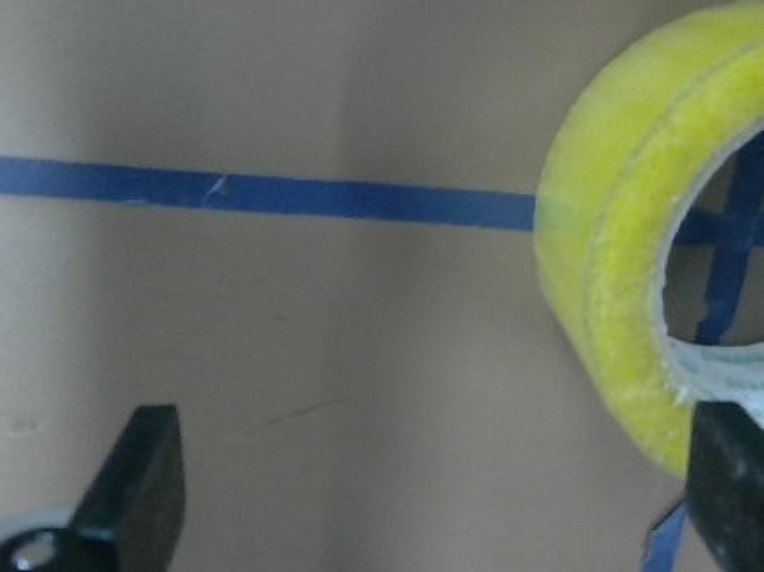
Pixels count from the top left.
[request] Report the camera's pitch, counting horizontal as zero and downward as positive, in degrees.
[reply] About 70 degrees
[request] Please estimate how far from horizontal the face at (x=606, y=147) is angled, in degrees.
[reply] About 89 degrees
